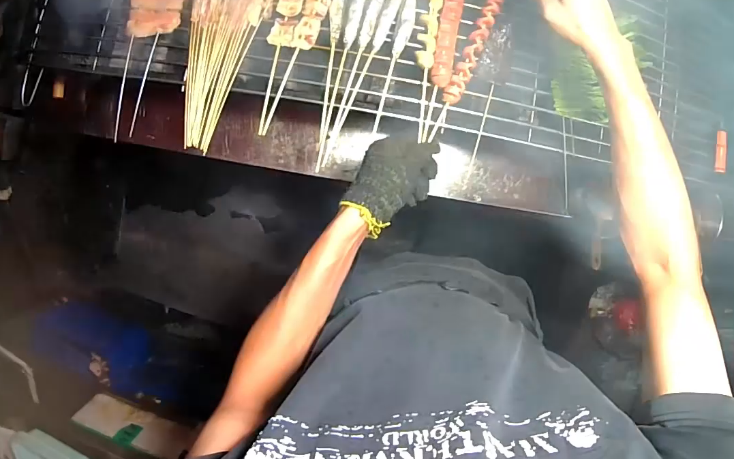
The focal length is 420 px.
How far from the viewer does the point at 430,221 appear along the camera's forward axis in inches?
58.61

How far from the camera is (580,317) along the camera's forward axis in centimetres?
158.4

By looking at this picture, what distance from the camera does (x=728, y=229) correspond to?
676mm

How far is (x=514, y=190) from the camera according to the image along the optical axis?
0.732 meters

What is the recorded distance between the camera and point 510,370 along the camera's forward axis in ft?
1.162

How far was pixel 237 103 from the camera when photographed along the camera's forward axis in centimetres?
71.0

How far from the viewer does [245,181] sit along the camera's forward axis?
1392 mm

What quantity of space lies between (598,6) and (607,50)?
0.050m

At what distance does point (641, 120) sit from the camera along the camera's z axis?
0.351 m

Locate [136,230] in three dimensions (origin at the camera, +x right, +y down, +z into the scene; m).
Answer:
(-0.853, 0.030, 1.391)

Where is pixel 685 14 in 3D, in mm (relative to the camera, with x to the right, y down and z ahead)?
(558, -362, 506)

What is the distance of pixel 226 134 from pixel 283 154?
11.8 centimetres

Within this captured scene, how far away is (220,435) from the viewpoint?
0.327 meters

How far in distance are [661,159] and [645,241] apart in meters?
0.085

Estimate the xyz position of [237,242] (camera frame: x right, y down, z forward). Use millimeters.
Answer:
(-448, 52, 1408)
